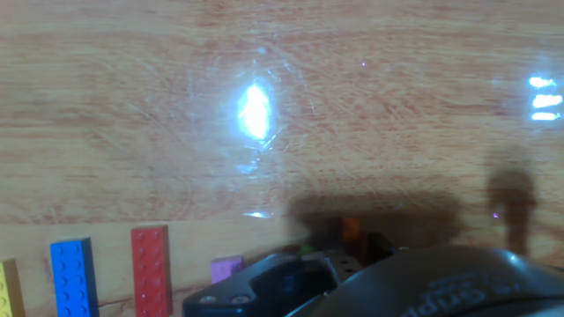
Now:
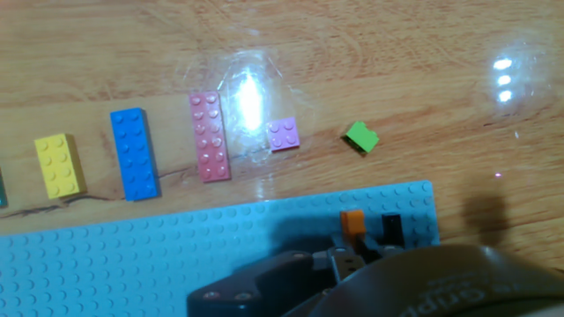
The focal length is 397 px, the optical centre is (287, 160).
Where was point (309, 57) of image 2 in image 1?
[265, 192]
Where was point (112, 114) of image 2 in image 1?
[52, 245]
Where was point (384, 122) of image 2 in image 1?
hidden
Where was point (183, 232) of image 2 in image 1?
out of view
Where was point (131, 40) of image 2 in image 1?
[81, 164]
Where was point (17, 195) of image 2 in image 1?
out of view
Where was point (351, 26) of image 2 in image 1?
[311, 162]
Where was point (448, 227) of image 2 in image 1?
out of view
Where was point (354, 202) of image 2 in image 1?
out of view
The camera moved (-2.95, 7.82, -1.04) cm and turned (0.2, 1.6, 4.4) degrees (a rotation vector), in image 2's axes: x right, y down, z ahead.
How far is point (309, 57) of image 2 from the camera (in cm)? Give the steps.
Match in image 1: (265, 192)
Lens distortion: small
Without the rotation = (265, 192) rotated by (-0.2, -1.6, -4.4) degrees = (256, 195)
Disparity in y = 195 - 57 = 138 px
Pixels from centre = 195 - 160 = 35 px
Depth = (focal length · move down - pixels from centre · move ahead) / disparity = (397 · 7.82 - 35 · (-1.04)) / 138 = (3104.54 - (-36.4)) / 138 = 3140.94 / 138 = 22.8 cm
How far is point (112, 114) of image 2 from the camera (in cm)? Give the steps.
Match in image 1: (52, 245)
Lens distortion: small
Without the rotation = (52, 245) rotated by (-0.2, -1.6, -4.4) degrees = (44, 266)
Disparity in y = 266 - 114 = 152 px
Pixels from centre = 266 - 160 = 106 px
Depth = (focal length · move down - pixels from centre · move ahead) / disparity = (397 · 7.82 - 106 · (-1.04)) / 152 = (3104.54 - (-110.24)) / 152 = 3214.78 / 152 = 21.1 cm
